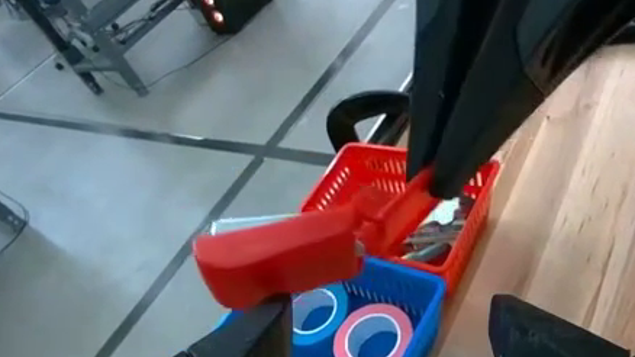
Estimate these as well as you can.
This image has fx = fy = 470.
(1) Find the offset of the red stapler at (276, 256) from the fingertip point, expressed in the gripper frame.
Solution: left 2.7 centimetres, up 1.6 centimetres, forward 0.2 centimetres
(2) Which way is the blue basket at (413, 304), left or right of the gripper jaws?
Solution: right
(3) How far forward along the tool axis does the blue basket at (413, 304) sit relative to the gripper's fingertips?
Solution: 22.0 centimetres
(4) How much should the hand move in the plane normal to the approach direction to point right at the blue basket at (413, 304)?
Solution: right 3.6 centimetres, down 10.9 centimetres
